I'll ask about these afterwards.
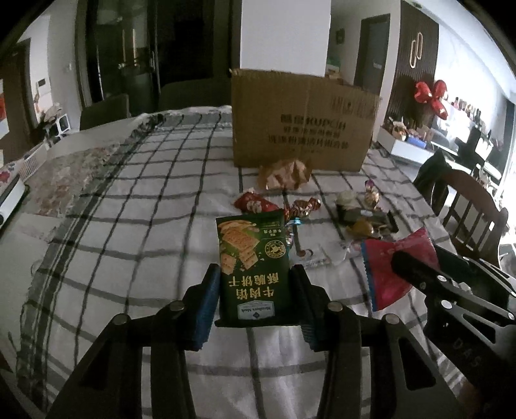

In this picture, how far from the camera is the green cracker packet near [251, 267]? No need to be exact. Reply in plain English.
The depth is 12 cm.
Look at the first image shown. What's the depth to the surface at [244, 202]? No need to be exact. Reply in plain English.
Looks like 23 cm.
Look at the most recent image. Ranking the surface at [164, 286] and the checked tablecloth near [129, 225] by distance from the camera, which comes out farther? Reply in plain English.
The checked tablecloth near [129, 225] is the more distant one.
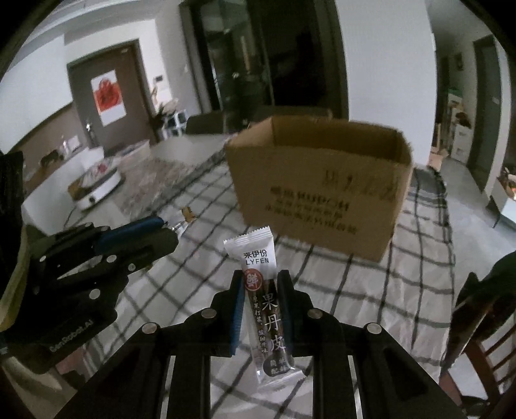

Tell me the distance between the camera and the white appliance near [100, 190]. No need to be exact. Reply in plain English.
I'd say 56 cm.
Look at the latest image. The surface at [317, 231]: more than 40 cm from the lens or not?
No
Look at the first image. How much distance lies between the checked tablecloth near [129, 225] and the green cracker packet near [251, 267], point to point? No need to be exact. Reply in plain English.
Roughly 19 cm in a straight line.
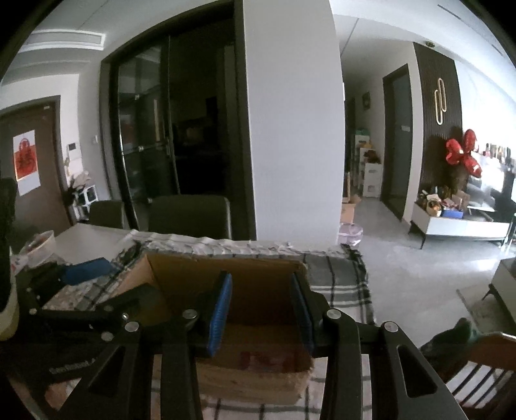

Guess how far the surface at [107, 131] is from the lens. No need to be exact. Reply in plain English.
The depth is 137 cm.
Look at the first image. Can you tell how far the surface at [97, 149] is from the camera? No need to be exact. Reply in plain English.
About 41 cm.
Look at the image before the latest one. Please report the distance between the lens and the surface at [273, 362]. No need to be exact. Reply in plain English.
Close to 9 cm.
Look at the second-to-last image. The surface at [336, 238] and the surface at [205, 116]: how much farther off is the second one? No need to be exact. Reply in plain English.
Around 68 cm, I think.
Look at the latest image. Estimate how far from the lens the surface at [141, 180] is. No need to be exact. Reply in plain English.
Its depth is about 161 cm.
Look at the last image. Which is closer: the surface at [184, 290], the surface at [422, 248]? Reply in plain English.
Should be the surface at [184, 290].
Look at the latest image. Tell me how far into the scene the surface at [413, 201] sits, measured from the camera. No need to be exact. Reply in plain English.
Around 182 cm.
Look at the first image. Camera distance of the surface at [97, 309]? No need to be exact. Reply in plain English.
It's roughly 14 cm from the lens.
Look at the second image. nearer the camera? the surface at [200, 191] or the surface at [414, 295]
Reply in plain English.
The surface at [414, 295] is in front.
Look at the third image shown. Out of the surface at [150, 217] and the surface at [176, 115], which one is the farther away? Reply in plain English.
The surface at [176, 115] is further.
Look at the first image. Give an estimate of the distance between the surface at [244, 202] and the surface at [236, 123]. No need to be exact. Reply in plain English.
About 12 cm apart.
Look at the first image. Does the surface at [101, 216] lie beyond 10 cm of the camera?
Yes
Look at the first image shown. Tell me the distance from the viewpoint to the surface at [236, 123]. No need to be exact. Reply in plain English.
25 cm from the camera.
